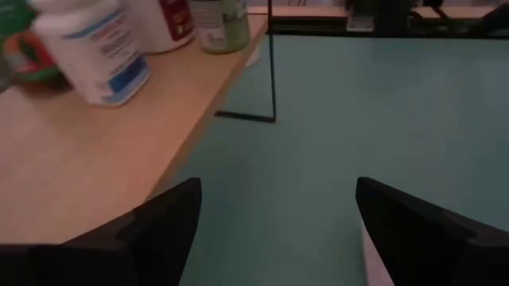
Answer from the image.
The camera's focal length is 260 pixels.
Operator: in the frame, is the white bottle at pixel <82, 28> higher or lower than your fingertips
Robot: higher
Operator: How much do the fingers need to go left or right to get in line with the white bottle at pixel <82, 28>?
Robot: left 0.118 metres
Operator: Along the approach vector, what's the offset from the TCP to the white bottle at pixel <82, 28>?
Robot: 0.076 metres
